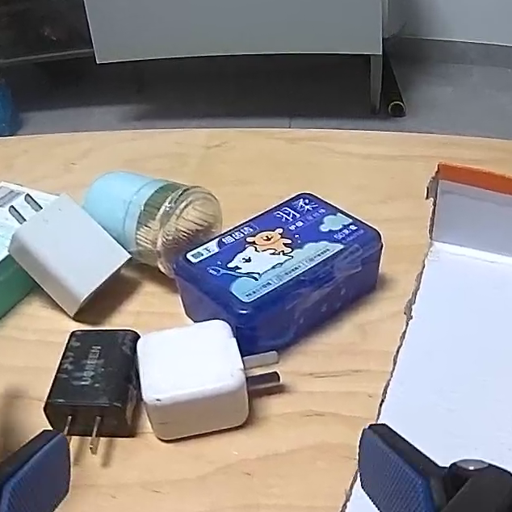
**Question:** A mislabeled point sits on the small white cube charger seen at (195, 390) although it was supposed to mark the large white wall charger seen at (69, 257). Is the mistake an offset to the right or left?
**Answer:** right

**Question:** Which half of the photo, left or right, would you crop off to keep the black charger seen at (98, 382)?
**Answer:** right

**Question:** To keep a tool well away from the black charger seen at (98, 382), on which side of the small white cube charger seen at (195, 390) should it wait, left or right in the image?
**Answer:** right

**Question:** For a person standing where the camera is and facing the same way, which hand, right or left, is nearer to the large white wall charger seen at (69, 257)?
**Answer:** left

**Question:** After a horizontal flip (left swapped with right), which half of the image would the light-blue cap seen at (109, 199) be in, left or right?
**Answer:** right

